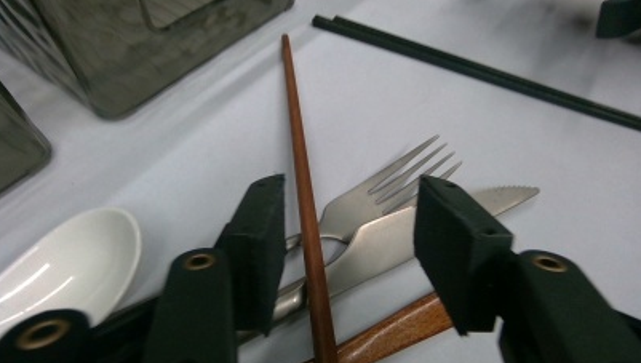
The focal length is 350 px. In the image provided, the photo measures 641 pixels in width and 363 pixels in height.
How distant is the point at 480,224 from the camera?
0.071 metres

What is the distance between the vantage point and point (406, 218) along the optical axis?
0.483 feet

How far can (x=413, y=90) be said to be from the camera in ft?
0.678

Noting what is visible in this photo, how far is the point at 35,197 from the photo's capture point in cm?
14.0

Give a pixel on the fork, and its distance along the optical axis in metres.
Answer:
(382, 194), 0.160 metres

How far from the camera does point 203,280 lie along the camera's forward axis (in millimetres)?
62

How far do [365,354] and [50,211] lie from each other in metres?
0.133

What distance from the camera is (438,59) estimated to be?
0.220 metres

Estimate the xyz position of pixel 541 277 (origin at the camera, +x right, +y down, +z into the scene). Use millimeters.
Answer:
(39, 17, 61)

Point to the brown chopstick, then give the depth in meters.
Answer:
(302,163), 0.158 meters

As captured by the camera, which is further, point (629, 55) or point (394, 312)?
point (629, 55)

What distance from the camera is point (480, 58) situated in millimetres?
234

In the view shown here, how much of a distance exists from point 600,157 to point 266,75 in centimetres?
19.6

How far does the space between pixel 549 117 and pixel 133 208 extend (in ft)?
0.762

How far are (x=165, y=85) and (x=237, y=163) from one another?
0.197 ft

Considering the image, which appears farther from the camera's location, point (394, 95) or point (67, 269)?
point (394, 95)

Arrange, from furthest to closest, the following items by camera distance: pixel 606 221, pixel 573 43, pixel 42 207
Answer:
pixel 573 43 → pixel 606 221 → pixel 42 207

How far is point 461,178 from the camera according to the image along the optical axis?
0.175 metres

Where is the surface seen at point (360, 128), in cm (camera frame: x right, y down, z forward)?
(2.1, -2.8, 18.4)
